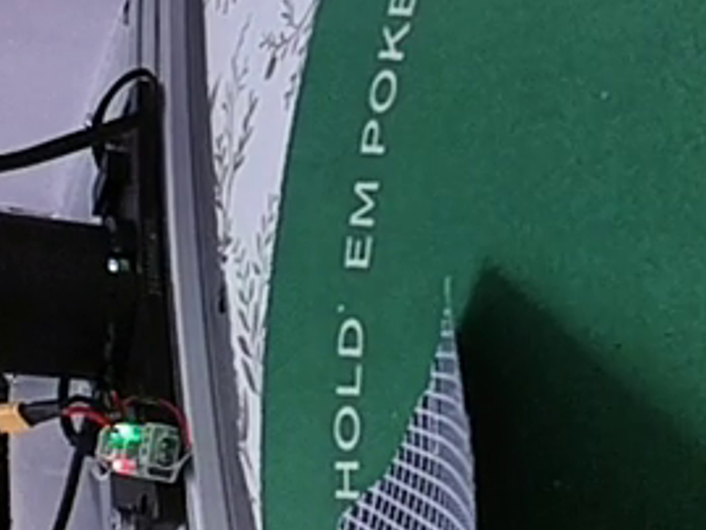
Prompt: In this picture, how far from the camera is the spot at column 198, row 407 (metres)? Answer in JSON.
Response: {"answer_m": 0.286}

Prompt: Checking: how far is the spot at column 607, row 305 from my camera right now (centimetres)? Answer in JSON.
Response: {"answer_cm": 12.0}

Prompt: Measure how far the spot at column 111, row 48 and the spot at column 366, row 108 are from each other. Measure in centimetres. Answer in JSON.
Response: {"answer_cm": 36.7}

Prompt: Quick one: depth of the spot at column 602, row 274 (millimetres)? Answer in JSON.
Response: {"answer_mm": 122}

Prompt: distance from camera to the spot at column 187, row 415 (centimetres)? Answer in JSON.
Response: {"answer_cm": 28.6}

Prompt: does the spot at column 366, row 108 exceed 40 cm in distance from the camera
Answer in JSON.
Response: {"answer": false}

